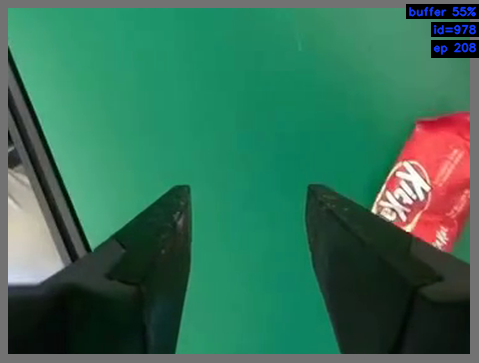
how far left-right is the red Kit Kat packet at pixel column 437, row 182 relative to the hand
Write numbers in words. Right three inches
